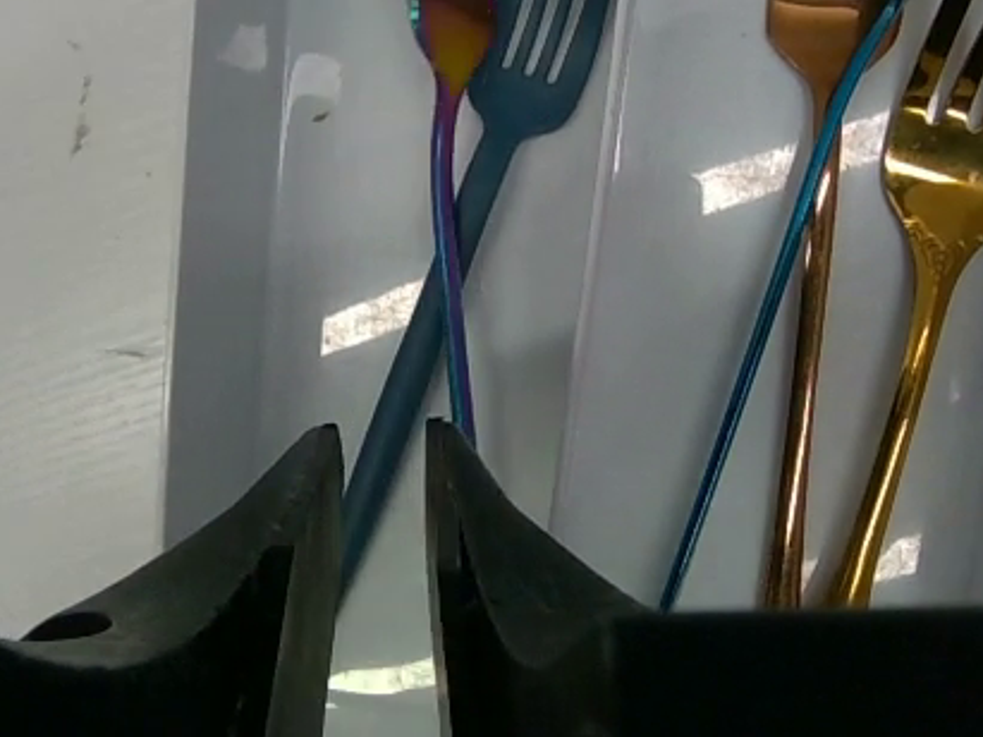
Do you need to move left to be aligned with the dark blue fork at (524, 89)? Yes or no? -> No.
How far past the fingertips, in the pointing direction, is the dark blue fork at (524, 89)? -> Around 7.5cm.
